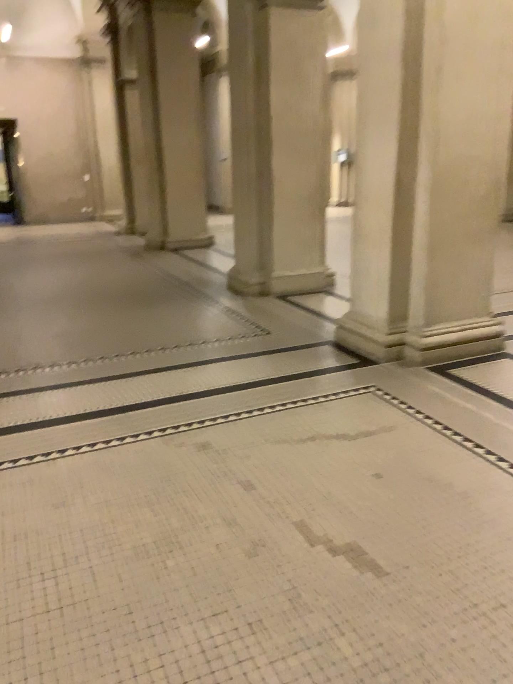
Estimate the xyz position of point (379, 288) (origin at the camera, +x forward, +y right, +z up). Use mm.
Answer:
(4477, 972, 360)

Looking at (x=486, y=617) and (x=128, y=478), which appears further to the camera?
(x=128, y=478)

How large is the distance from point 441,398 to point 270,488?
1.53m

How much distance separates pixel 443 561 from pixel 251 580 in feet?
2.44

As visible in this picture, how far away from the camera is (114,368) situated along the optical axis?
4.32m

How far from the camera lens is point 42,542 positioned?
236 centimetres

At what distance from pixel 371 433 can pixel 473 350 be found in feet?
5.30

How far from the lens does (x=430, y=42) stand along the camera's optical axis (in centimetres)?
378

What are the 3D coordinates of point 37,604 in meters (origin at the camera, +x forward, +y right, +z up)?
(2.03, -0.77, -0.96)

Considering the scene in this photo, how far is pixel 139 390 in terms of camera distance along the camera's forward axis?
3.91m

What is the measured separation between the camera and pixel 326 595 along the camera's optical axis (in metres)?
2.04

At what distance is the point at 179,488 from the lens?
2719 mm

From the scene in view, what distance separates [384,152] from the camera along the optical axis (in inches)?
164

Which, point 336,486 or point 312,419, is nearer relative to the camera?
point 336,486

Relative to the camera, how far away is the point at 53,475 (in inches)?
112

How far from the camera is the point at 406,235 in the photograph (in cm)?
418

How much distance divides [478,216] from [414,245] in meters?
0.54

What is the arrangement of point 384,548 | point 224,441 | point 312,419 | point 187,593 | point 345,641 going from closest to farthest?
point 345,641 → point 187,593 → point 384,548 → point 224,441 → point 312,419

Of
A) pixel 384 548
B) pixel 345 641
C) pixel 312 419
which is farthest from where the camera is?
pixel 312 419

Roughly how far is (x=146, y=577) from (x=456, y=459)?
1676mm

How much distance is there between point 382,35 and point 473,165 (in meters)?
1.13

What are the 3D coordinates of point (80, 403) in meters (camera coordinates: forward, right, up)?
(3.71, -1.14, -0.45)

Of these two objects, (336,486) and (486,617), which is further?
(336,486)
